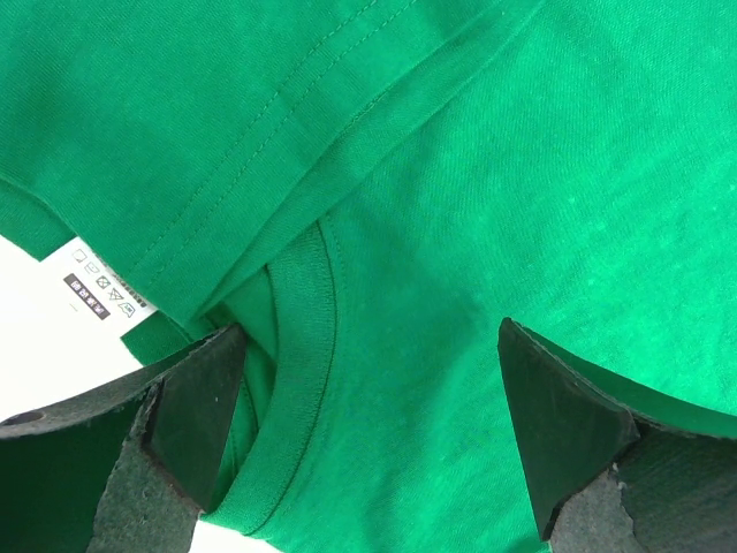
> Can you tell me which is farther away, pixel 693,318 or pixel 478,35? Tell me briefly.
I'd go with pixel 693,318.
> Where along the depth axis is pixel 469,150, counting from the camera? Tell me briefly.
Somewhere near 14.2 cm.
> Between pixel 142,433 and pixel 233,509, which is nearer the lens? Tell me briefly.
Pixel 142,433, I think.
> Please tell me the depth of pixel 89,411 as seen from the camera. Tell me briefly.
Estimated at 7.8 cm.
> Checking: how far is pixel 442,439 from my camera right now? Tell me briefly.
It's about 17.1 cm away.
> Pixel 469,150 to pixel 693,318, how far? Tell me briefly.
About 11.0 cm, straight-line.
